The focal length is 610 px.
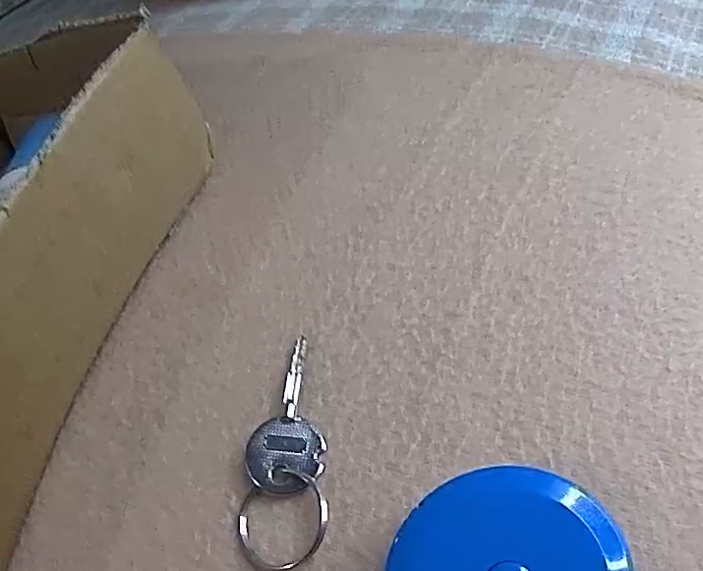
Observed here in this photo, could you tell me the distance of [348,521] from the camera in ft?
0.444

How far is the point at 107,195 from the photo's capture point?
6.79 inches

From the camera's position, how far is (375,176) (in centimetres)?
19.6

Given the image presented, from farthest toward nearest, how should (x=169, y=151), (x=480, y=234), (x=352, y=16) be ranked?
(x=352, y=16)
(x=169, y=151)
(x=480, y=234)

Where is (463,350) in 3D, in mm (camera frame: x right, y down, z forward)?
(28, 16, 152)

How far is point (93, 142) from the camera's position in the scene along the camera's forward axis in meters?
0.161

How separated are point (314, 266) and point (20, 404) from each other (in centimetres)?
9.6

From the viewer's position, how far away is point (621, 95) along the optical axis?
191mm

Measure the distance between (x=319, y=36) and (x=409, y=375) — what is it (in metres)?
0.175

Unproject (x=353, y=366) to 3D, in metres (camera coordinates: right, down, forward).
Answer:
(0.001, 0.021, 0.158)

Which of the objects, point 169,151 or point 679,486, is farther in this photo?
point 169,151

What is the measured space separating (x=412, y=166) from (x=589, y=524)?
0.420ft

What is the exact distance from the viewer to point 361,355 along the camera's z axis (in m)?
0.159

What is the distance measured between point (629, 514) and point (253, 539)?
0.091m

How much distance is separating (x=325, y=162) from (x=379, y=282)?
0.057 metres

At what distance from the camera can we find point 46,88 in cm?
23.1

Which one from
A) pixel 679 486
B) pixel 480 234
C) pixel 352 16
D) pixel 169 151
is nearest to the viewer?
pixel 679 486

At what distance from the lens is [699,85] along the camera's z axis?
0.607 ft

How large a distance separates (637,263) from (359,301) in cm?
7.7

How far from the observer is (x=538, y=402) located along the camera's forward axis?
0.138 metres

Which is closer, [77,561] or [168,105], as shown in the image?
[77,561]

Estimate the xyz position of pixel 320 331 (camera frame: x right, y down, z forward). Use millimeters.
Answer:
(-9, 12, 167)

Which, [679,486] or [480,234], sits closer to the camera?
[679,486]
